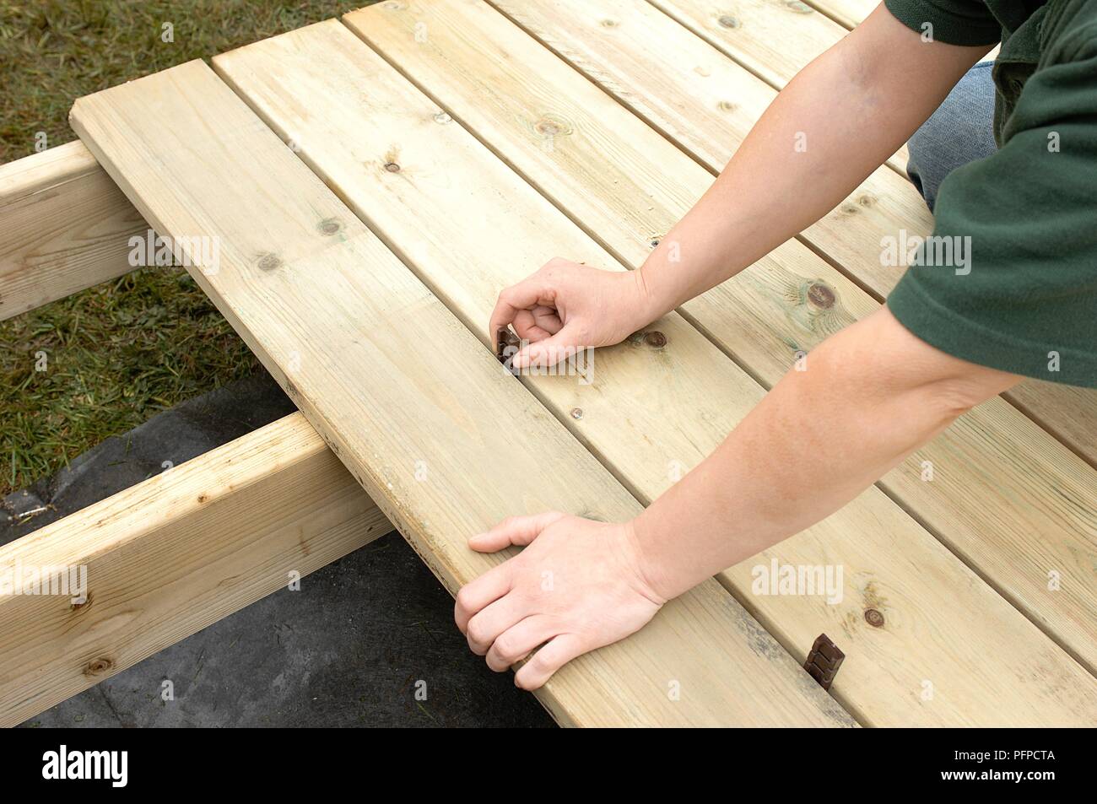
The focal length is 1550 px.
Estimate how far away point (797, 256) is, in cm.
143.6
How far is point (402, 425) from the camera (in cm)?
126.6
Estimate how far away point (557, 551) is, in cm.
114.7
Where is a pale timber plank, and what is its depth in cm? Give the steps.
Pixel: (412, 391)
Edge pixels: (110, 89), (741, 720)
Span in pixels = sqrt((741 - 110)^2 + (720 - 89)^2) = 892 px
Real span: about 75.0 cm
Depth = focal length * real span / span in pixels = 1550 * 75.0 / 892 = 130.3 cm
